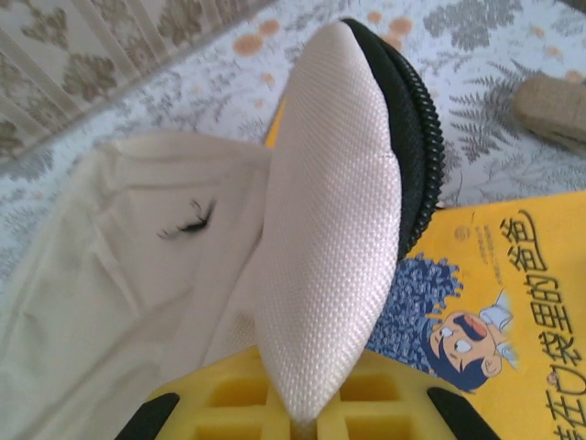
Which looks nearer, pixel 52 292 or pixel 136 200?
pixel 52 292

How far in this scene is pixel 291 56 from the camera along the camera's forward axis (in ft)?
1.52

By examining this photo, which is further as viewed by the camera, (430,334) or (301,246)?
(430,334)

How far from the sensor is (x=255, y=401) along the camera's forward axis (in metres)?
0.07

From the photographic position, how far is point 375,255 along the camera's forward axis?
6.5 centimetres

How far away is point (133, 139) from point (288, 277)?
0.43m

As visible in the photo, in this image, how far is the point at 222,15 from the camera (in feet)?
1.68

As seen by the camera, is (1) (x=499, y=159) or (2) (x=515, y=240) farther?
(1) (x=499, y=159)

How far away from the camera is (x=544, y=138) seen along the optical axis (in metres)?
0.39

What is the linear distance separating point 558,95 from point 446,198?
0.483 ft

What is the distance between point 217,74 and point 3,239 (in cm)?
31.8

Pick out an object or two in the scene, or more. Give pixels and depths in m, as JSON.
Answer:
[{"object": "bag", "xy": [129, 276], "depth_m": 0.340}]

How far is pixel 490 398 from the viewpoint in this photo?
7.69 inches

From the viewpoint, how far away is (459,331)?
0.698ft

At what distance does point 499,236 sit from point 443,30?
14.33 inches

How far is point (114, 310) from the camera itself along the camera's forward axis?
1.029ft

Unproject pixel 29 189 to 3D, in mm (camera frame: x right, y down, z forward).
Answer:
(-319, -37, 423)

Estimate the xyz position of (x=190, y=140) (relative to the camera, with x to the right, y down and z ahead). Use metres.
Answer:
(-0.126, -0.095, 0.426)
